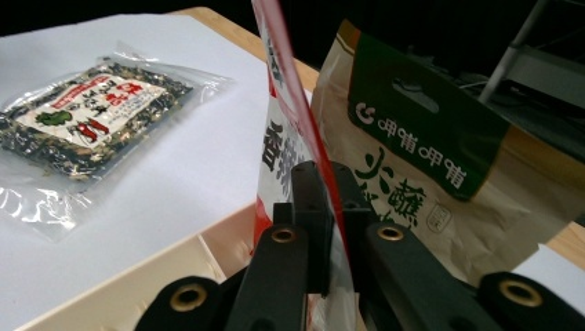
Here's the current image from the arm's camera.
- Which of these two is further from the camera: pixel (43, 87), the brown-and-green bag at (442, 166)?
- My answer is pixel (43, 87).
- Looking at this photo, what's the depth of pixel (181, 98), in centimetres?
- The depth is 36.7cm.
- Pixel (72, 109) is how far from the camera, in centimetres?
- About 33.1cm.
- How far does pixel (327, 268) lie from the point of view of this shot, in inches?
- About 3.1in.
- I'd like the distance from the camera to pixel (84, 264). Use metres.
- Somewhere near 0.228m.
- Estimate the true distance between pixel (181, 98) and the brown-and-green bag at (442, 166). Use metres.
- approx 0.323m
